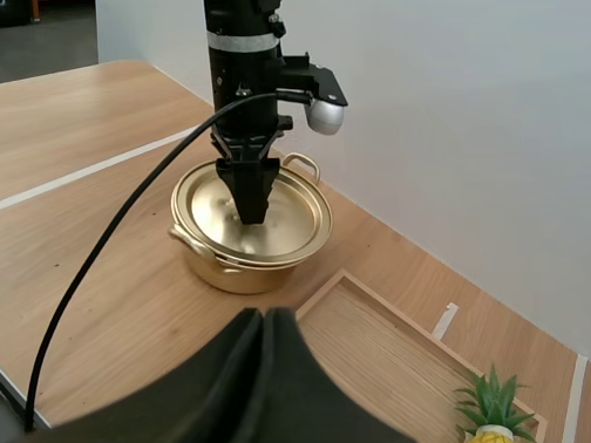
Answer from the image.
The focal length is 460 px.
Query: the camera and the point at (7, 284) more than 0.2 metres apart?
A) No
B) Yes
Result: B)
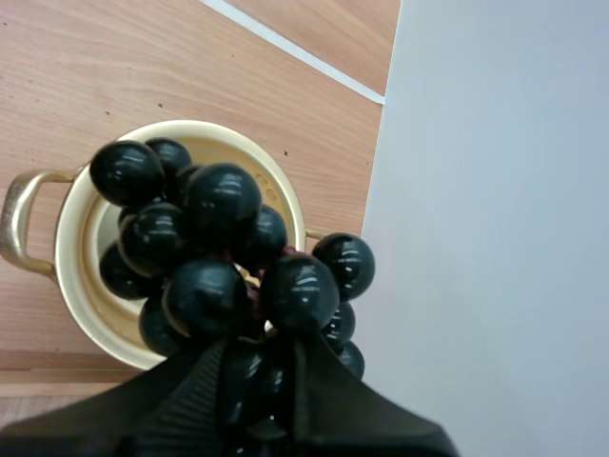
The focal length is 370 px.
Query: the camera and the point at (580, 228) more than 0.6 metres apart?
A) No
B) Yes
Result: A)
